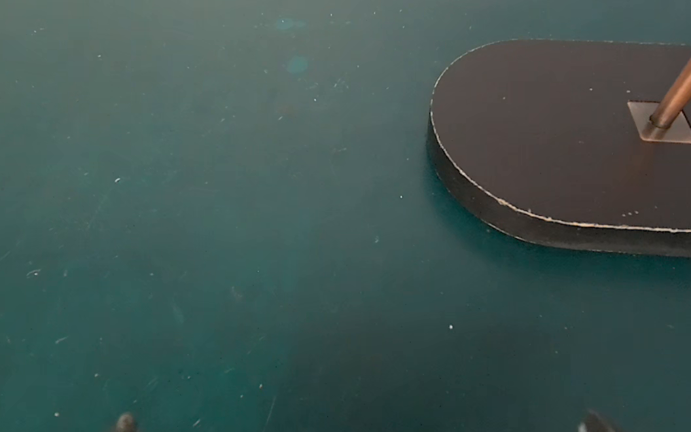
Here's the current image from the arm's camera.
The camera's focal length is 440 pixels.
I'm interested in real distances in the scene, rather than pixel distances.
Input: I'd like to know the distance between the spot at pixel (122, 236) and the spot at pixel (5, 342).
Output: approx 5.8 centimeters
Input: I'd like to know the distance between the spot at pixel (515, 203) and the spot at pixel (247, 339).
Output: approx 12.7 centimeters
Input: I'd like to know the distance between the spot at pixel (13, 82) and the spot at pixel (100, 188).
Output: approx 11.6 centimeters
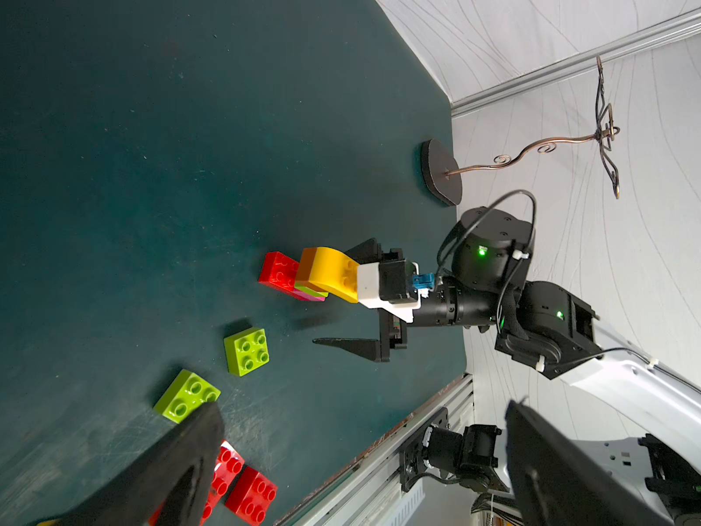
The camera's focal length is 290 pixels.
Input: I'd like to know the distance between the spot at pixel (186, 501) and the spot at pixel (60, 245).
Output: approx 19.6 centimeters
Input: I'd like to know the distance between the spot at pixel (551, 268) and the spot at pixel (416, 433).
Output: approx 48.4 centimeters
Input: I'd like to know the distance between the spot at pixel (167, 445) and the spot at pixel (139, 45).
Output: approx 28.5 centimeters
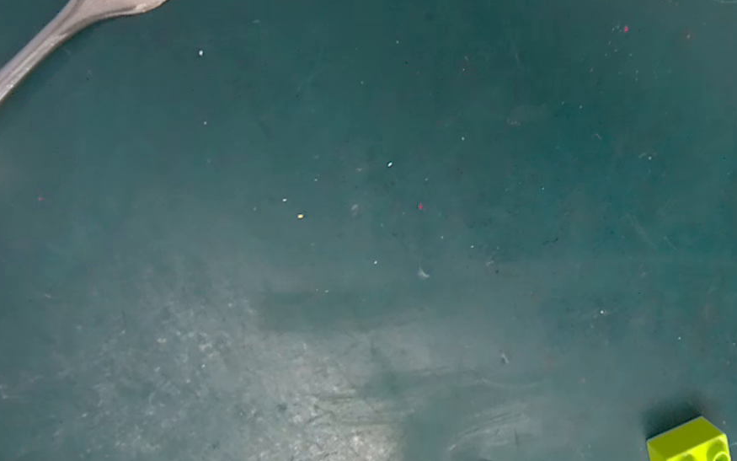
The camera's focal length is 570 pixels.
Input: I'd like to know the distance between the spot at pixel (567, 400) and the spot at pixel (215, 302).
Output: approx 14.5 centimeters
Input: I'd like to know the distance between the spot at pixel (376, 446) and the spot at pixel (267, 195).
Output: approx 10.1 centimeters
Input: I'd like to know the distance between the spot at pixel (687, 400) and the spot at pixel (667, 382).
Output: approx 1.4 centimeters
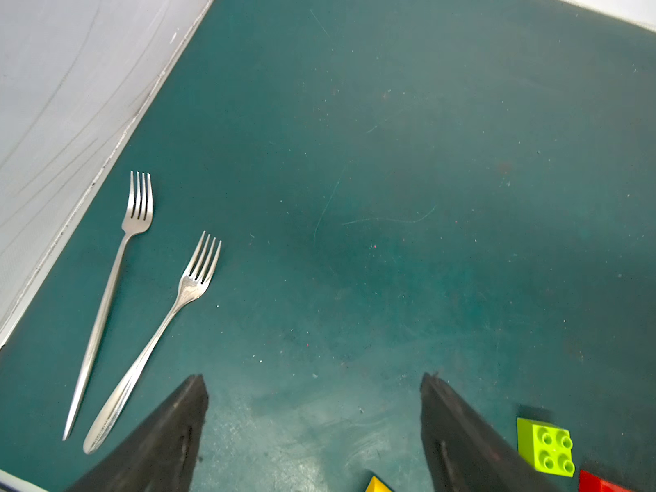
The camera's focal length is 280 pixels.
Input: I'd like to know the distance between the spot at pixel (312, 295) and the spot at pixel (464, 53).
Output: approx 35.5 centimeters
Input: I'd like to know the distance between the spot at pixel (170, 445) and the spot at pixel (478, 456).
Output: approx 7.7 centimeters
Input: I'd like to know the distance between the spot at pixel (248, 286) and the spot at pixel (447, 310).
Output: approx 19.7 centimeters
